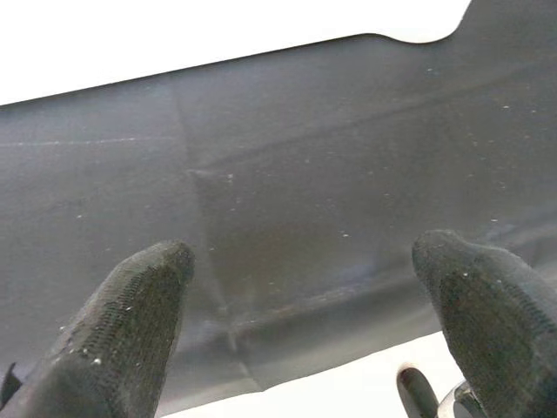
Along the viewing direction, how far away is pixel (425, 202)? Tell me briefly.
Depth: 21.6 cm.

Q: distance between pixel (72, 185) and the black cloth @ (304, 174)? Tell me briefly.
Roughly 13.6 cm.

In the actual world, pixel (216, 81) is how far from pixel (326, 124)? Tell me briefly.
Roughly 7.4 cm in a straight line.

If I'm looking through this camera, how far away is the black cloth @ (304, 174)? Tell me briefly.
The black cloth @ (304, 174) sits about 21.7 cm away.

Identify whichever of pixel (72, 185) and pixel (518, 79) lies farther from the camera. Tell me briefly.
Pixel (518, 79) lies farther out.

